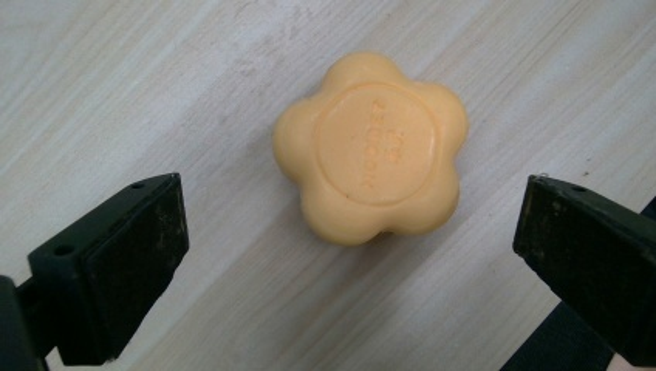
I want to know how far the surface at [201, 42] is from the surface at [257, 303].
Roughly 10.9 cm.
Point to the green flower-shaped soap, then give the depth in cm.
I can't find the green flower-shaped soap in this picture.
Tell me how far into the scene the flower-shaped orange soap sits, measured from the camera.
Roughly 10.2 cm.
the depth at the surface at [497, 243]?
Roughly 13.6 cm.
